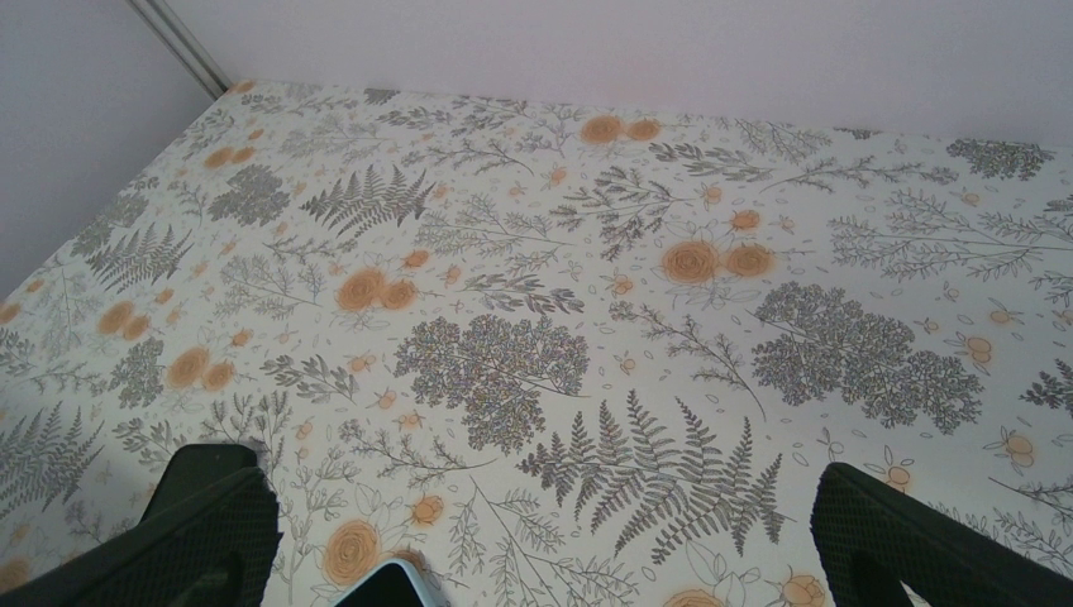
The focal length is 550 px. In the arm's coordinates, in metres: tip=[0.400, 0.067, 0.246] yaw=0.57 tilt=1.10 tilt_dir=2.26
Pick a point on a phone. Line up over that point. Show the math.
Phone: at (385, 581)
Where the gripper would land: below the picture
Offset right in the picture ≈ -0.155 m
Offset up in the picture ≈ 0.032 m
Picture right, in the arm's axes = (cos(yaw), sin(yaw)) = (cos(0.57), sin(0.57)) = (0.842, 0.540)
Picture up, in the arm's axes = (-sin(yaw), cos(yaw)) = (-0.540, 0.842)
Move = offset right × picture right + offset up × picture up = -0.155 × (0.842, 0.540) + 0.032 × (-0.540, 0.842) = (-0.148, -0.057) m
Goal = tip + move = (0.400, 0.067) + (-0.148, -0.057) = (0.252, 0.010) m
Length of the move = √((-0.148)² + (-0.057)²) = 0.159 m
Already lined up (within 0.02 m)? 0.159 ≥ 0.02, so no
